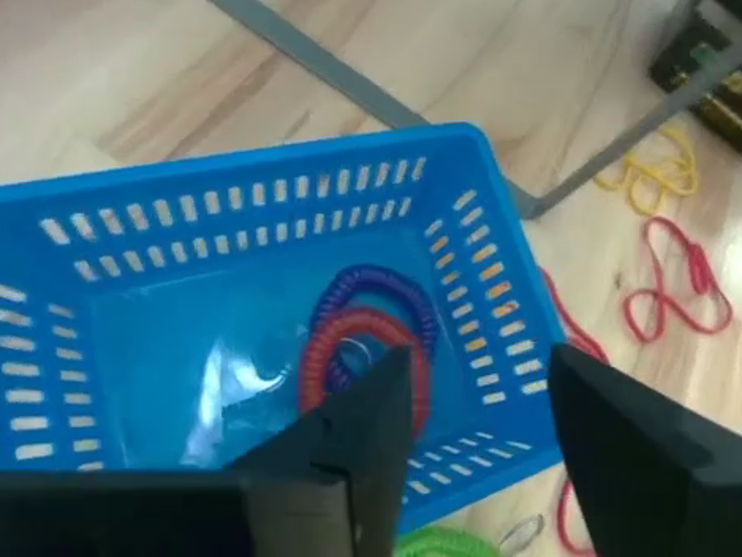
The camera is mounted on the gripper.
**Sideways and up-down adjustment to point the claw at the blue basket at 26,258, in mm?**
Left 128 millimetres, up 11 millimetres

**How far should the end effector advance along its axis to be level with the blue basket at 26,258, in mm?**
40 millimetres

